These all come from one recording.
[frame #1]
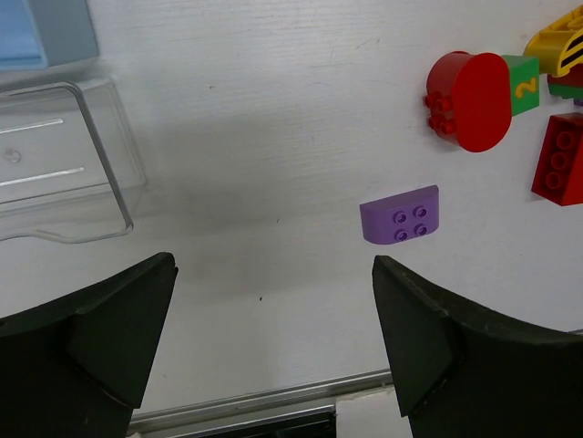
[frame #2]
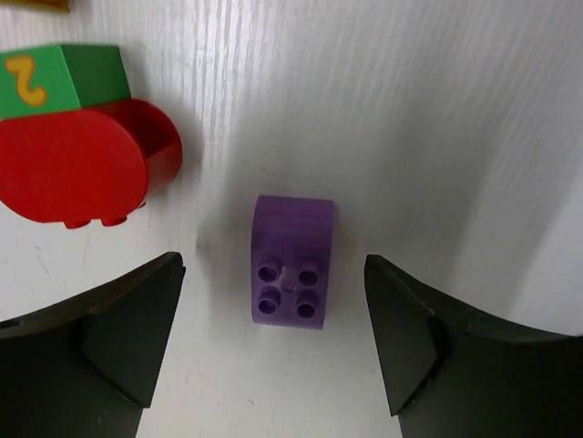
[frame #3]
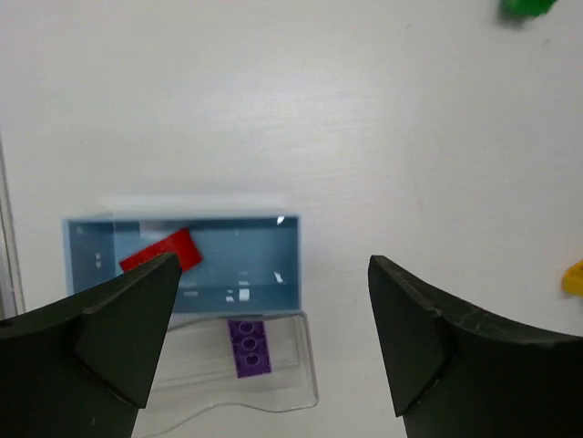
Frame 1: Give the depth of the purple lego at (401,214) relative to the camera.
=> 0.27 m
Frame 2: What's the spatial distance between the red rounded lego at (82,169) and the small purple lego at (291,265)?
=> 0.08 m
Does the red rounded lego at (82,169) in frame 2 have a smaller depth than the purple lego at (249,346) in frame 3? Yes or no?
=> Yes
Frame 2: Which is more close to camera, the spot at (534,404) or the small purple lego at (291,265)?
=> The spot at (534,404)
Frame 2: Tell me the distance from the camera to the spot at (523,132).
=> 0.13 m
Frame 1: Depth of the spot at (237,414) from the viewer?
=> 0.38 m
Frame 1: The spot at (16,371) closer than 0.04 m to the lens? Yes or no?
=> No
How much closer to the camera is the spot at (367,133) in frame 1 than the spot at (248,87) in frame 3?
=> 0.05 m
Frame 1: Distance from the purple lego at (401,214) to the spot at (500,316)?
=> 0.19 m
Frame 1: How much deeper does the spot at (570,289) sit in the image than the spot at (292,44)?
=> 0.14 m
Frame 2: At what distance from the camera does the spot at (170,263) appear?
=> 0.14 m
